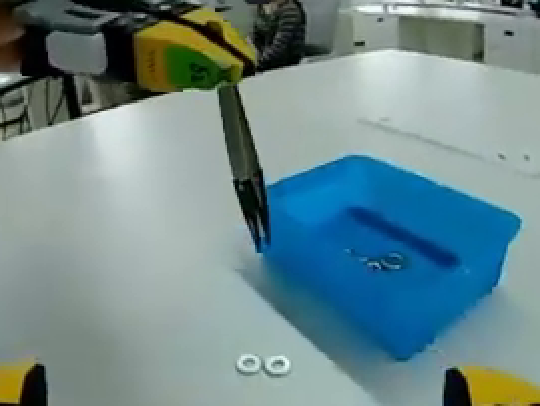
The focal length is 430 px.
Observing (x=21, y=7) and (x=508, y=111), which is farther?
(x=508, y=111)

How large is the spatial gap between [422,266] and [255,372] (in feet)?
0.490

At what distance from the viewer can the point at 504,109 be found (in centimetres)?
62.7

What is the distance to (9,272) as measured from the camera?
32.9 centimetres

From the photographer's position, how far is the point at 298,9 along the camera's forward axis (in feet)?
7.127

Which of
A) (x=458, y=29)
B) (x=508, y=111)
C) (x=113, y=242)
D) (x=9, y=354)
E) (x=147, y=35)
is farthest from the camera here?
(x=458, y=29)

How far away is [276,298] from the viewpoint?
29.0 cm

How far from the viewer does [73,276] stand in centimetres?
32.3

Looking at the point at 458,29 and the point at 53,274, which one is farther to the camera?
the point at 458,29

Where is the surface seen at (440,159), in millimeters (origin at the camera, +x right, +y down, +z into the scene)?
(202, -49, 471)

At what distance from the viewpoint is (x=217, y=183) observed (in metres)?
0.464

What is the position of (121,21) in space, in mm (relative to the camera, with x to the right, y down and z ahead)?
(-68, -83, 173)

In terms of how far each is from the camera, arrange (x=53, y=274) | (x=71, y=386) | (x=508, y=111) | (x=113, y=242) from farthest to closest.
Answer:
1. (x=508, y=111)
2. (x=113, y=242)
3. (x=53, y=274)
4. (x=71, y=386)

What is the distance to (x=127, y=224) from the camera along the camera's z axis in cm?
39.8

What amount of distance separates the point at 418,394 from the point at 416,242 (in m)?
0.146

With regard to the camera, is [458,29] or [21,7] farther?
[458,29]

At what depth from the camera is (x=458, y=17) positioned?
2.757 meters

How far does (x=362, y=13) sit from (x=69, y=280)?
3487 mm

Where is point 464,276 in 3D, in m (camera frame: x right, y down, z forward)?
(0.108, 0.041, 0.215)

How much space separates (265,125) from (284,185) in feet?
1.039

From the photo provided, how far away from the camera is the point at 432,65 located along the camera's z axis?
39.06 inches

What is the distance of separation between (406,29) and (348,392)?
3.259 m

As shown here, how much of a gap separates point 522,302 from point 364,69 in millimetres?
816
